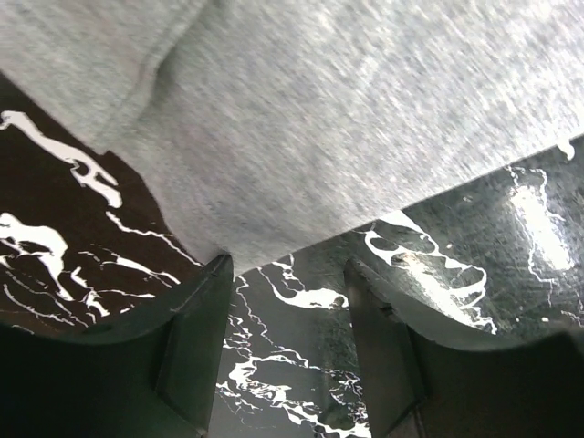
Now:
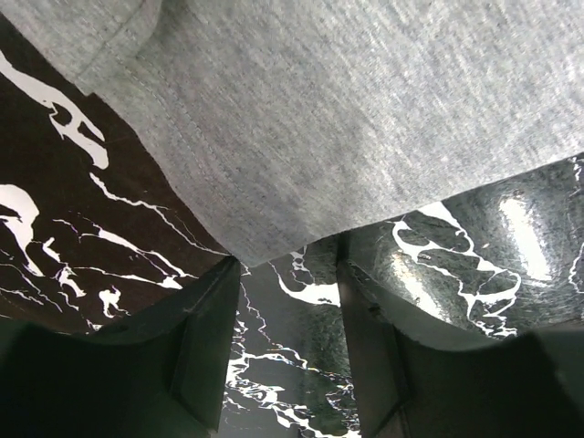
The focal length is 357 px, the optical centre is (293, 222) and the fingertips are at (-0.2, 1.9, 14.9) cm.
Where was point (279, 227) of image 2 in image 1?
[258, 245]
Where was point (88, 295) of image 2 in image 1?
[112, 314]
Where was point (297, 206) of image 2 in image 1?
[272, 228]
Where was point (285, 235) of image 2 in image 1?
[263, 251]
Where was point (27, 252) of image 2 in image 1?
[59, 281]
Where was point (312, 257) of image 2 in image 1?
[299, 267]
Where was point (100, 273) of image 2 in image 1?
[121, 294]
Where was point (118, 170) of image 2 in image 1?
[129, 207]
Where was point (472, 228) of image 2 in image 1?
[433, 232]
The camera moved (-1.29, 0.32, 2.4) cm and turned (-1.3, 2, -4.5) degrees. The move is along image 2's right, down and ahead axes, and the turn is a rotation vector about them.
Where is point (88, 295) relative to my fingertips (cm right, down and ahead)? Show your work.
In image 1: (112, 314)
Lens distortion: small
Without the rotation = (112, 314) rotated by (1.3, -2, 4.5) degrees = (91, 292)
Parallax in x = 91 - 88 = 3 px, too small to triangulate
Estimated depth: about 16.9 cm
Right of the camera = (x - centre x) * depth / focal length = (88 - 293) * 16.9 / 357 = -9.7 cm
Down from the camera = (y - centre y) * depth / focal length = (295 - 222) * 16.9 / 357 = 3.5 cm
Offset = (right, down, depth) - fingertips = (-9.7, 3.5, 16.9) - (-0.2, 1.9, 14.9) = (-9.5, 1.6, 2.0) cm
Between the fingers? no
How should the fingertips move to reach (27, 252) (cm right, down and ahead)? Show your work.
In image 1: (59, 281)
Lens distortion: small, but the shift is too small to rely on once the turn is undone
Estimated depth: about 15.4 cm
Right of the camera = (x - centre x) * depth / focal length = (27 - 293) * 15.4 / 357 = -11.5 cm
Down from the camera = (y - centre y) * depth / focal length = (252 - 222) * 15.4 / 357 = 1.3 cm
Offset = (right, down, depth) - fingertips = (-11.5, 1.3, 15.4) - (-0.2, 1.9, 14.9) = (-11.3, -0.6, 0.5) cm
Between the fingers? no
